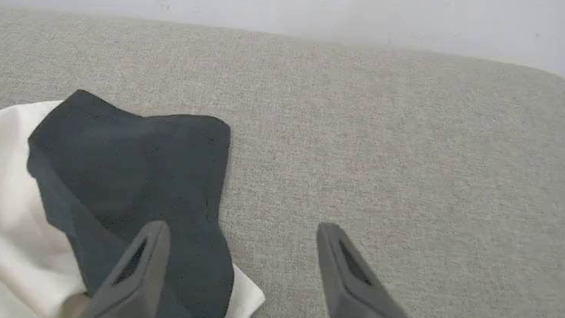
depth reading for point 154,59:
11.6 inches
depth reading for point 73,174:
7.2 inches
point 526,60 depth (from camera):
20.1 inches
